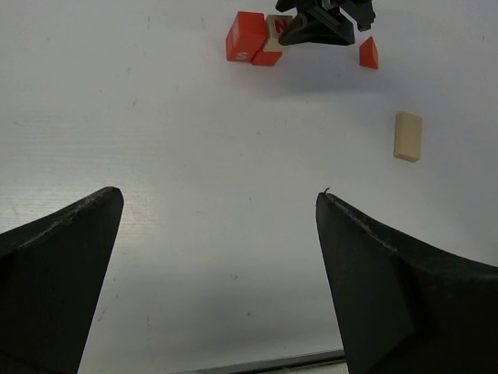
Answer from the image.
1. With image x growing to the right, if the target is the red block at column 262, row 58 and the gripper is at the tan wooden block at column 408, row 122, is the error (target x minus gripper x) negative or positive? Return JSON.
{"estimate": "negative"}
2. Asked to hand over the right-hand one of the two as seen in the picture, which would you give, the red-orange block at column 248, row 33 or the tan wooden block at column 408, row 122? Return JSON.
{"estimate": "the tan wooden block"}
3. Once the picture is rotated 180 degrees, which would have the larger top-origin y pixel value, the tan wooden block at column 408, row 122 or the red-orange block at column 248, row 33? Return JSON.
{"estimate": "the red-orange block"}
4. Going from the bottom of the image toward the top, which do you get to later: the red block at column 262, row 58 or the tan wooden block at column 408, row 122? Return JSON.
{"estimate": "the red block"}
